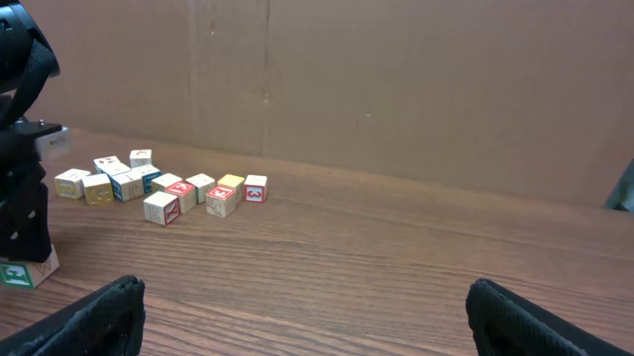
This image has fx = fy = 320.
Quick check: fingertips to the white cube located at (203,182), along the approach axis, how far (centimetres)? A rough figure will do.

34 centimeters

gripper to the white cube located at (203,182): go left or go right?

left

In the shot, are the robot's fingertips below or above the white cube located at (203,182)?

below

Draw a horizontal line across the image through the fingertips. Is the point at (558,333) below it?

yes

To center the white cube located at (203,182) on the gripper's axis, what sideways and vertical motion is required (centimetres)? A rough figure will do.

left 16 centimeters, then down 13 centimeters

